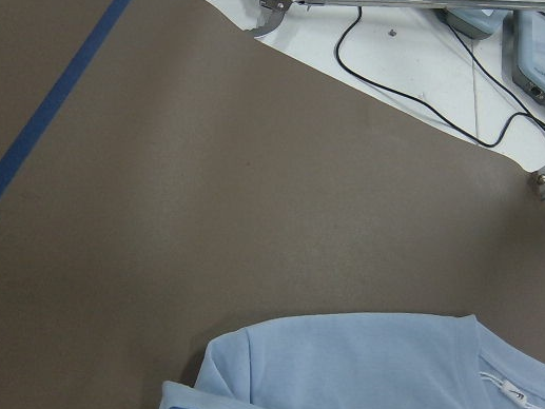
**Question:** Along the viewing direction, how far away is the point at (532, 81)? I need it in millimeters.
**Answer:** 689

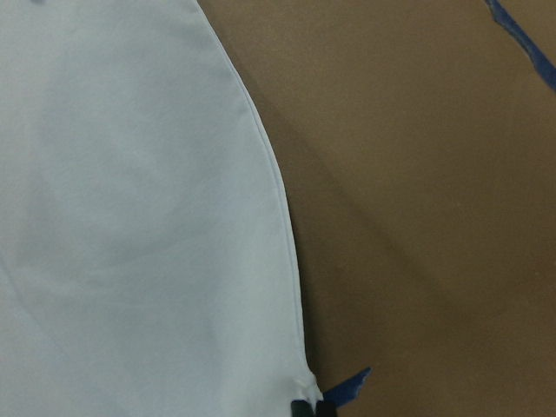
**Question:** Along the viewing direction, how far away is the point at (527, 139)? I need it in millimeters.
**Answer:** 232

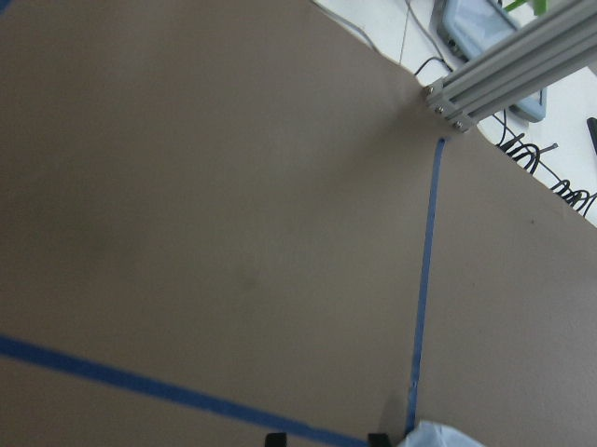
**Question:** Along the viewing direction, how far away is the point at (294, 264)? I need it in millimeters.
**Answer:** 339

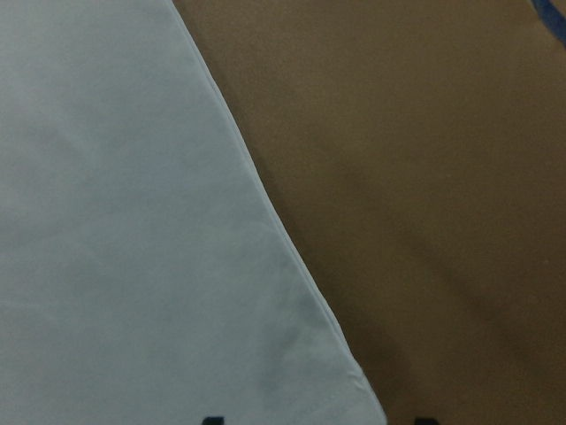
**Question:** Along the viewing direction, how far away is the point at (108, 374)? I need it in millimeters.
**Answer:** 177

